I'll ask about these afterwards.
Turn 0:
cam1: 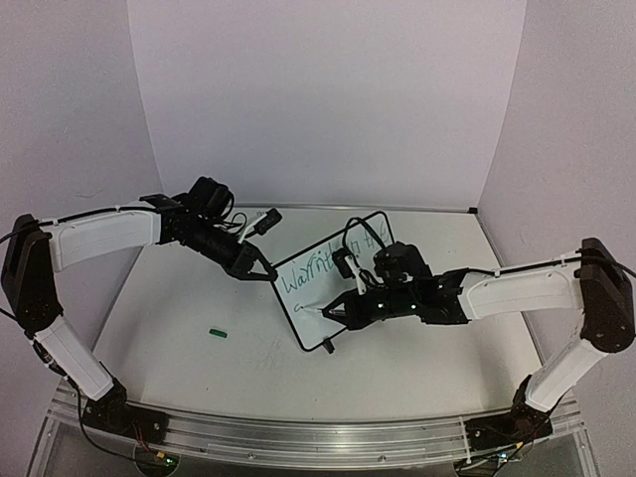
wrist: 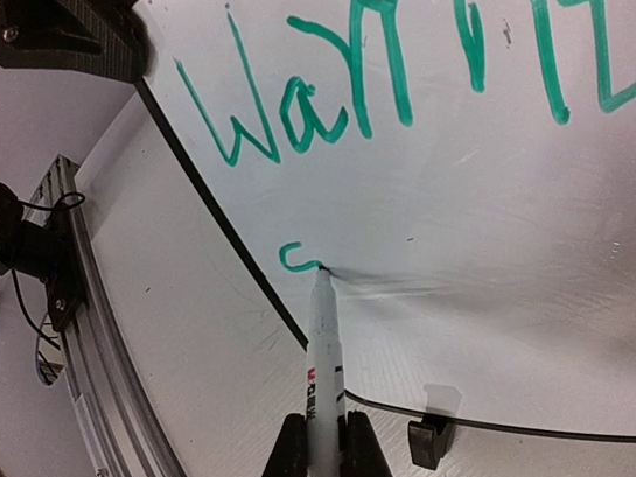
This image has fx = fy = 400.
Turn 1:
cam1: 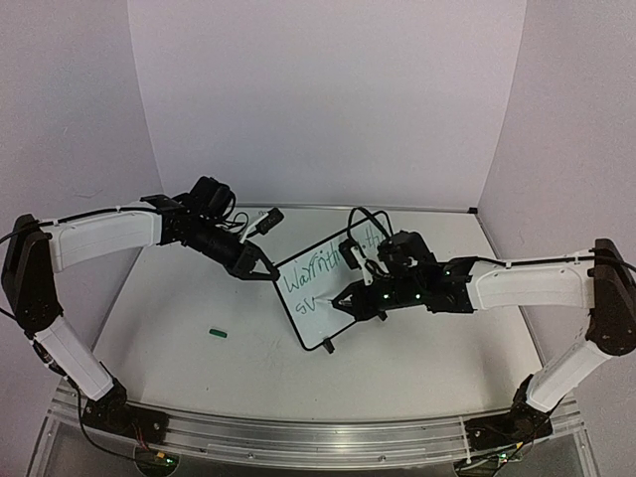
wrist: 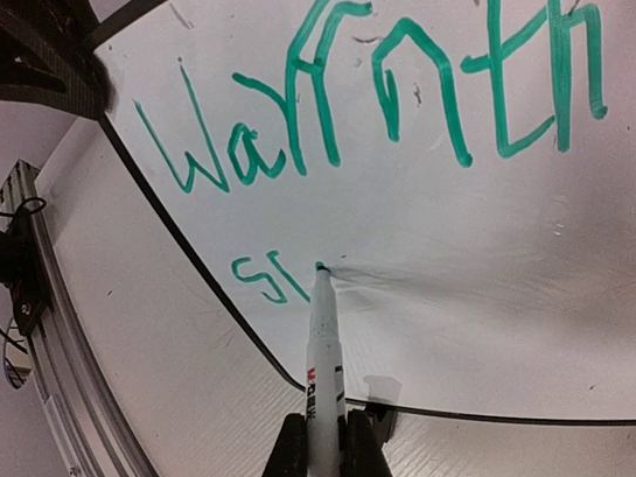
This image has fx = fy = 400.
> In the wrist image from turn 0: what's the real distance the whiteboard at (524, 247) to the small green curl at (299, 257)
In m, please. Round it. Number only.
0.08
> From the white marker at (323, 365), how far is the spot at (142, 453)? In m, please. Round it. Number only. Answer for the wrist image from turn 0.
0.27
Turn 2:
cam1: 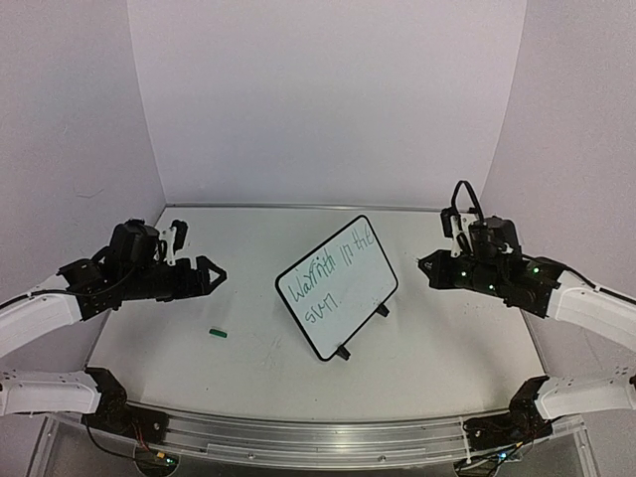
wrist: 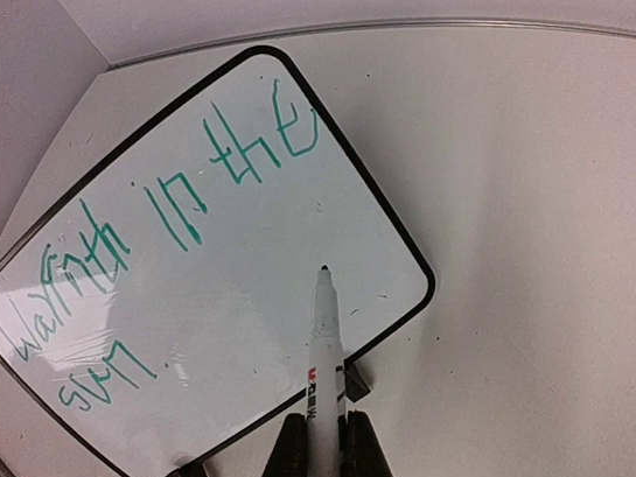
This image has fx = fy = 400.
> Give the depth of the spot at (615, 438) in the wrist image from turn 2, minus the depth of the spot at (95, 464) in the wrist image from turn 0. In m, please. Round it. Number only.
-0.09
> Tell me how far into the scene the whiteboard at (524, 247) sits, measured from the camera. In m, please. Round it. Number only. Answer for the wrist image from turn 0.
0.10
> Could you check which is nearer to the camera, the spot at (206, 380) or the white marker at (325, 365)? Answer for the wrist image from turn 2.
white marker at (325, 365)
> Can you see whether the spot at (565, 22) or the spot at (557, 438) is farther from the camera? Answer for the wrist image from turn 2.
spot at (565, 22)
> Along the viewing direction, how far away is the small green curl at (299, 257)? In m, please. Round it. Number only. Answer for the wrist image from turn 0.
0.14
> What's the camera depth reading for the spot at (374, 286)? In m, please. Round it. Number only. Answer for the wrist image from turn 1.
0.14
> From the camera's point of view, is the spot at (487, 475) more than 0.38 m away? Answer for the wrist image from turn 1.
no
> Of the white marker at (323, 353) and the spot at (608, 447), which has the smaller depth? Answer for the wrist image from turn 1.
white marker at (323, 353)
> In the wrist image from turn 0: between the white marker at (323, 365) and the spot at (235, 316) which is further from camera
spot at (235, 316)
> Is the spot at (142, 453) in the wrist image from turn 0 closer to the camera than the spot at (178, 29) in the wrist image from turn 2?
yes
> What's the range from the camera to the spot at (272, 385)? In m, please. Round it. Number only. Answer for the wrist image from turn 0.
0.25
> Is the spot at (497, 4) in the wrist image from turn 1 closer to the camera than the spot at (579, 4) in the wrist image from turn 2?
yes
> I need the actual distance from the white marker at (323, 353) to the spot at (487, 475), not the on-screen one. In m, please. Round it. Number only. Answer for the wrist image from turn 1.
0.16
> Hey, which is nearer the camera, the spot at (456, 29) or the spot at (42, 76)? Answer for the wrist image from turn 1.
spot at (456, 29)
